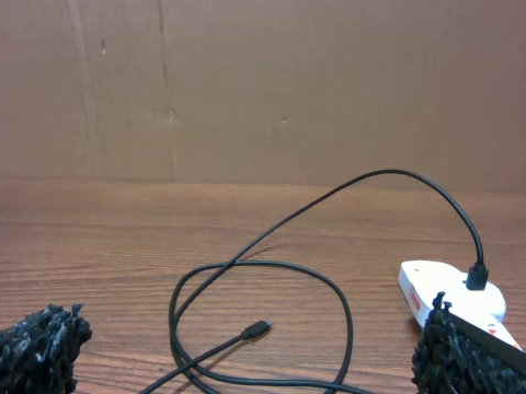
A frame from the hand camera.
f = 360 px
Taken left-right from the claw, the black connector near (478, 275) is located 0.184 meters right.
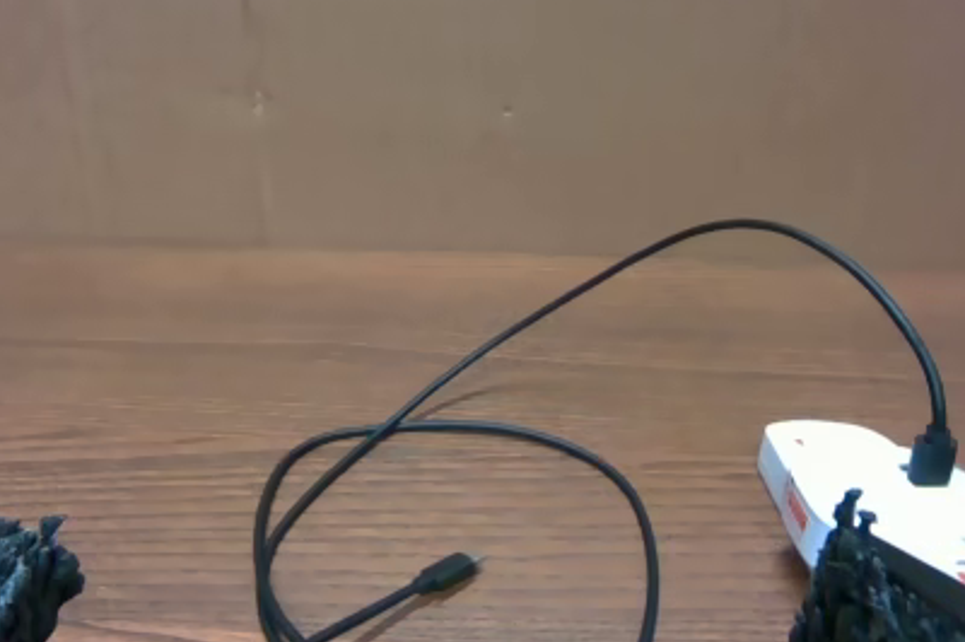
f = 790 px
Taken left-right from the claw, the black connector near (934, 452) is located 0.184 meters right.
